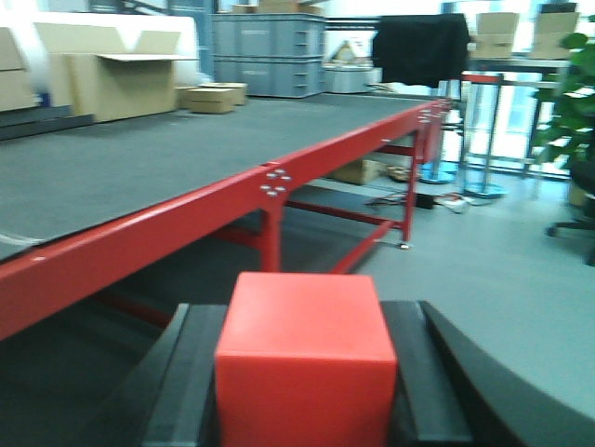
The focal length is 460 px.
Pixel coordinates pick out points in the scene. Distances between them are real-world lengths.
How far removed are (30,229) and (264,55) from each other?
6.197 feet

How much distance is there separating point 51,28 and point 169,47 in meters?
0.559

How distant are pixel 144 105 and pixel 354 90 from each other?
1279mm

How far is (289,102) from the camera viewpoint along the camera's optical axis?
2.237m

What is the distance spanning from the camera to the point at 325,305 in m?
0.101

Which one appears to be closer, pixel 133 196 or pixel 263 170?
pixel 133 196

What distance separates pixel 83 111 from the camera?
1.679 m

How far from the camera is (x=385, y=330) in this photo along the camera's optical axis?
0.313 feet

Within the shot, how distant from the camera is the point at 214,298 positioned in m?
1.997

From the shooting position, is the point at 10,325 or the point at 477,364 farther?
the point at 10,325

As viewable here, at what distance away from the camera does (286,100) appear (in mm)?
2359

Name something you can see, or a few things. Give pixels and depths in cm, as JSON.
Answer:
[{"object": "red-framed table", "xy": [140, 178], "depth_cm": 105.6}, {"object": "magnetic block", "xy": [307, 358], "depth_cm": 8.5}]

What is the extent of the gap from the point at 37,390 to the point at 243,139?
105.5 cm

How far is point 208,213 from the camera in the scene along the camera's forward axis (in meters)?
0.996

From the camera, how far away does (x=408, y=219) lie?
2.434 meters

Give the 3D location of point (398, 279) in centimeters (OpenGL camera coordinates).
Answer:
(47.3, -34.8, -218.1)

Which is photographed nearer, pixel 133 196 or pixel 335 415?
pixel 335 415

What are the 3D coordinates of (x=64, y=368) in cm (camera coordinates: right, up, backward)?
(-81.0, -55.9, -159.1)
